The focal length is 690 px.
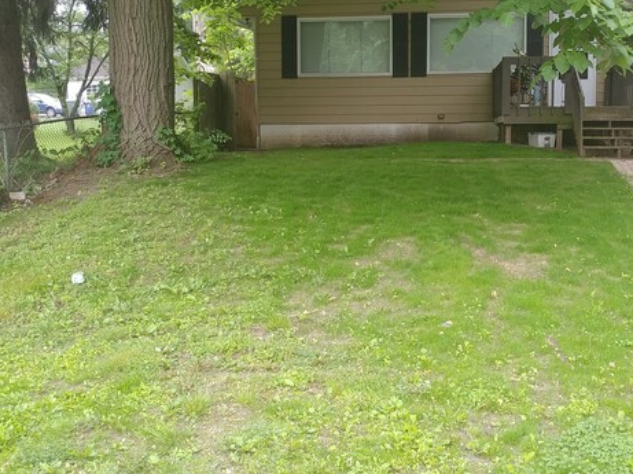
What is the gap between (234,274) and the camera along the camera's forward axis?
233 inches

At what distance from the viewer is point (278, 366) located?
14.2 feet

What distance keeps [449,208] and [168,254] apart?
308cm

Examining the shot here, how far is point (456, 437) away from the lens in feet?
11.2

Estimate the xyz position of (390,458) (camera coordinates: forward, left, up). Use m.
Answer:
(3.25, -0.35, -1.03)

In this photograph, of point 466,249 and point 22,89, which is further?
point 22,89

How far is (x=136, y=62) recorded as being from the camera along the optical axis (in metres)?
8.86

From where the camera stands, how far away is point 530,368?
13.5ft

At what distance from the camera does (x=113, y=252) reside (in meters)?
6.51

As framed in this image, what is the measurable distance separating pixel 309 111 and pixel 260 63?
1.45 metres

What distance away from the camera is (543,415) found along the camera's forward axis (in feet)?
11.8

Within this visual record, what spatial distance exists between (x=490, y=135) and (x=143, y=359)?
10784 mm

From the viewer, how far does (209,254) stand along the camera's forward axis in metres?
6.34

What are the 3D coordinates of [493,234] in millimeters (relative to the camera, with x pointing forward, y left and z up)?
(6679, -1738, 27)

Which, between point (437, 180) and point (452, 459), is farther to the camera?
point (437, 180)

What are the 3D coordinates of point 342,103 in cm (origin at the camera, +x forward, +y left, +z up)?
(1424, -55, 278)

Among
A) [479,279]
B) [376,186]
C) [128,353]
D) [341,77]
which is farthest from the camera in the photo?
[341,77]

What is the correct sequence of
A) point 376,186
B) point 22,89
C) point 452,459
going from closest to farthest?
point 452,459 < point 376,186 < point 22,89

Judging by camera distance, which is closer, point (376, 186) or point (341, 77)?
point (376, 186)

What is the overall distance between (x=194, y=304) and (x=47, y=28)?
9.03m

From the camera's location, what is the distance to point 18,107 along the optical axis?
10.6 m

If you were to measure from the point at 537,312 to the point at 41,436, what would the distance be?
327 centimetres

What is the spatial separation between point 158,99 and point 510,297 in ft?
18.5
